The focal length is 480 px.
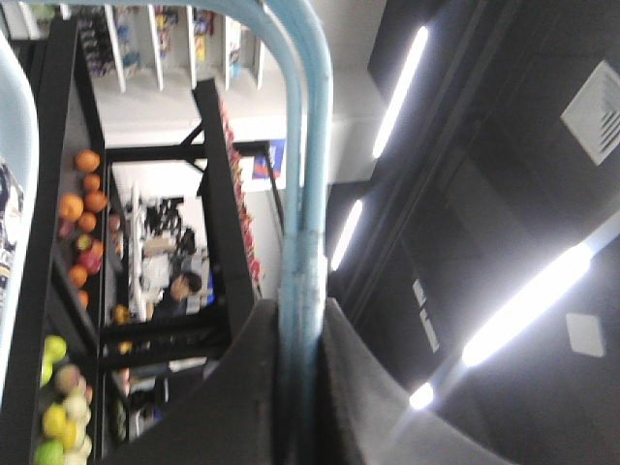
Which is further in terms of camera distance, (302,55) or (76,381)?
(76,381)

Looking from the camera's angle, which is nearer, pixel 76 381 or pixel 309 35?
pixel 309 35

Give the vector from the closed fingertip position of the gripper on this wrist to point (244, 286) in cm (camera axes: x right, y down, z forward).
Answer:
(-18.7, 22.9, 154.1)

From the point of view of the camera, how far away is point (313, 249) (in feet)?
0.330

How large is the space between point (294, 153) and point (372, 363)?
4.7cm

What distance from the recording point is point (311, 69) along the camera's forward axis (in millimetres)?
96

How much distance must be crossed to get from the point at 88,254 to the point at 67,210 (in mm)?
281

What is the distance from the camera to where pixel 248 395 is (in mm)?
76

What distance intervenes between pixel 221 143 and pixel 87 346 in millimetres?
1006

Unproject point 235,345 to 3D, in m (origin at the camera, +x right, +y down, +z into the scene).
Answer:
(-0.012, 0.026, 0.093)

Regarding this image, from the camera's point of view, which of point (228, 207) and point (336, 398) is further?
point (228, 207)

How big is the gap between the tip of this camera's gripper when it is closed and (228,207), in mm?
1837

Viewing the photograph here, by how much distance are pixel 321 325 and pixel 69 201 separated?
66.92 inches

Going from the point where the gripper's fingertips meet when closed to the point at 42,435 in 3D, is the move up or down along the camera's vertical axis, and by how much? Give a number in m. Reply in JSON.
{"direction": "down", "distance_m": 0.555}

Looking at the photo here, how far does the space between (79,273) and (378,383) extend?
5.874 feet

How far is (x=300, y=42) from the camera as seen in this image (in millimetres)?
96

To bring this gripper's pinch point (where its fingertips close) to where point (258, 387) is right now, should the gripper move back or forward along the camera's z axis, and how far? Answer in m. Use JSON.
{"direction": "back", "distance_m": 0.041}

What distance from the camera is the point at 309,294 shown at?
99mm

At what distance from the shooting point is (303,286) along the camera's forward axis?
9.9 centimetres

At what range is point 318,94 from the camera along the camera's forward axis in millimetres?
96

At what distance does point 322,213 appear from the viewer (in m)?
0.104

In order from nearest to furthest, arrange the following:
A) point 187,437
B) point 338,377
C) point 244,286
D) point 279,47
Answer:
point 187,437 < point 338,377 < point 279,47 < point 244,286

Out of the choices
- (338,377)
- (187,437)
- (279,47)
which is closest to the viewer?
(187,437)

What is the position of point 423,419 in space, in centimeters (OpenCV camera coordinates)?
(1.9, 3.1, 7.2)

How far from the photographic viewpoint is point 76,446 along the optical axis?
4.602 feet

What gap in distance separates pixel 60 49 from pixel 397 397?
214.9 cm

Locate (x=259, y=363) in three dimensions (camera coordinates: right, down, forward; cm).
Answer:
(-0.7, 2.7, 8.7)
